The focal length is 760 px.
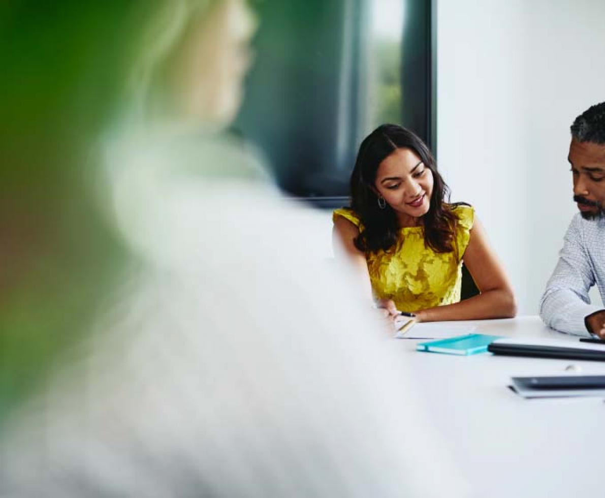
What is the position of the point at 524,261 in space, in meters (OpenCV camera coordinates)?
(0.88, 0.05, 3.00)

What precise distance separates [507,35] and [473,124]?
366 mm

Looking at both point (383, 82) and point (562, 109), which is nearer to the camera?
point (383, 82)

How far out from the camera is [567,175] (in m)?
2.98

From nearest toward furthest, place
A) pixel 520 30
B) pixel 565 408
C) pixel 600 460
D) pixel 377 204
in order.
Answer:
pixel 600 460
pixel 565 408
pixel 377 204
pixel 520 30

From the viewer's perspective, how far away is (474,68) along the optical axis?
2840 millimetres

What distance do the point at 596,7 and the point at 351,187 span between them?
154 cm

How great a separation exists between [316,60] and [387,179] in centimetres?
170

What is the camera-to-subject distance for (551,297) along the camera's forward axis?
1460mm

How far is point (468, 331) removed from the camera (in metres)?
1.36

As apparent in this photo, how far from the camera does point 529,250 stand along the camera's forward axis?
3.00 m

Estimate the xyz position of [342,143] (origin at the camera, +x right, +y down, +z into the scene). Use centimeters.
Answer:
(12, -33, 233)

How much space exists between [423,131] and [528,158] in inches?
19.8

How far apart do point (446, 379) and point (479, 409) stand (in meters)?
0.12

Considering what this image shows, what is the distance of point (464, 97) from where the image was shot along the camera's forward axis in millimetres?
2824

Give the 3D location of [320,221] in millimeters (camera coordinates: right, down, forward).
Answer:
(6, -9, 244)

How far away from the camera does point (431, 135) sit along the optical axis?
2.70 meters

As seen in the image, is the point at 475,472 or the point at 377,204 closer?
the point at 475,472

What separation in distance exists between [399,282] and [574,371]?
963 millimetres

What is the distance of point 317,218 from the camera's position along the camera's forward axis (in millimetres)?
213

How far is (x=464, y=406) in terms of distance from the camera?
2.32 feet

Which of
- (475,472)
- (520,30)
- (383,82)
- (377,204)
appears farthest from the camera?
(520,30)
